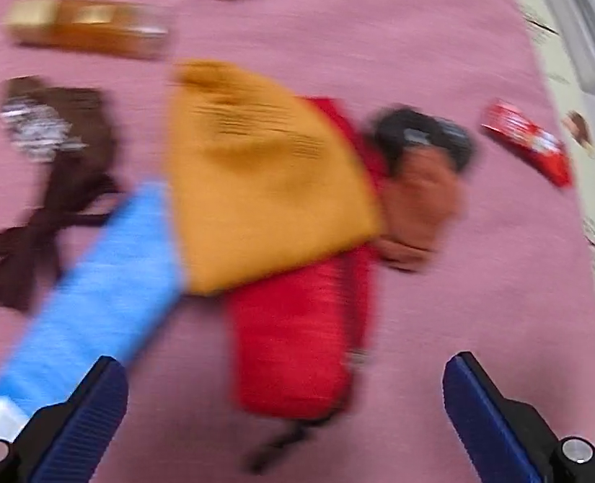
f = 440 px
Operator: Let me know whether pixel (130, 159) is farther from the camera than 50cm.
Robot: no
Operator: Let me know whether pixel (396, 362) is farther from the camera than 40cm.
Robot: no
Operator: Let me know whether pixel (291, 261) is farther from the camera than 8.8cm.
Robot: yes
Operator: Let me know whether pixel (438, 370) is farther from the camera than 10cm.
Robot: yes
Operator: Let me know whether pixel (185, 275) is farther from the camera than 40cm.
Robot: no
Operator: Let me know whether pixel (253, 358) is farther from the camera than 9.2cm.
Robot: yes
